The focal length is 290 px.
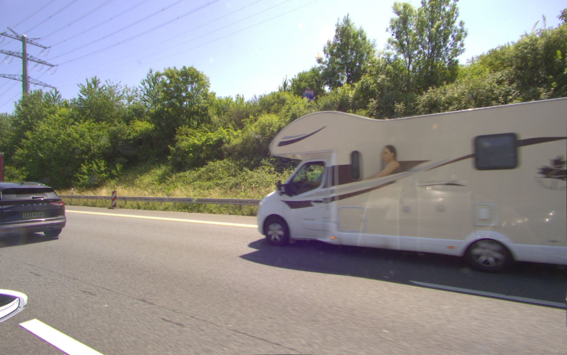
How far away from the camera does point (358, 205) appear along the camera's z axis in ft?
19.7

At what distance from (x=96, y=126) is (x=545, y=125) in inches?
1460

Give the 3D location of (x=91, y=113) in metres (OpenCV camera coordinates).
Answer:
(-23.61, -8.22, 35.65)

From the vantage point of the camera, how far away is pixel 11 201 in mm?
7306

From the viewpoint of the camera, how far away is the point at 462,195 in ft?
16.7

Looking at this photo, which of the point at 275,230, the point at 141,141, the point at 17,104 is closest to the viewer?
the point at 275,230

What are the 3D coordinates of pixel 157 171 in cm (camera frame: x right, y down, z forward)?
(-1115, -94, 2565)

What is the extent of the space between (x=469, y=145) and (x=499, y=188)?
815 mm

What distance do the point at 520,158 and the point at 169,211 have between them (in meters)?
16.5

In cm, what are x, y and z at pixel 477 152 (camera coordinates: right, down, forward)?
(334, -51, 500)

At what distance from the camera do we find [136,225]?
1097 centimetres

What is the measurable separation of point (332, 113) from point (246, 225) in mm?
6030

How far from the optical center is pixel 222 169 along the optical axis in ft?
72.2

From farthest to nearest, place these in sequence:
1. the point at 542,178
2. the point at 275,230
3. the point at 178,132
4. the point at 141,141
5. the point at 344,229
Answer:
the point at 141,141 > the point at 178,132 > the point at 275,230 > the point at 344,229 > the point at 542,178

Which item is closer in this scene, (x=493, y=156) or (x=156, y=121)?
(x=493, y=156)

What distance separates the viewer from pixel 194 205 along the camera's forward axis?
1735 centimetres

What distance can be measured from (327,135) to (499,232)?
353 centimetres

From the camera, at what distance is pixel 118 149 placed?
3198 centimetres

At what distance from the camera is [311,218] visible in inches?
262

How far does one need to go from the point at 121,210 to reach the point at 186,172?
21.4 feet

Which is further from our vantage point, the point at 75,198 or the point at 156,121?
the point at 156,121

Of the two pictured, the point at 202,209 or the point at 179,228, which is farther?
the point at 202,209

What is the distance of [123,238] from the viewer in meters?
8.23
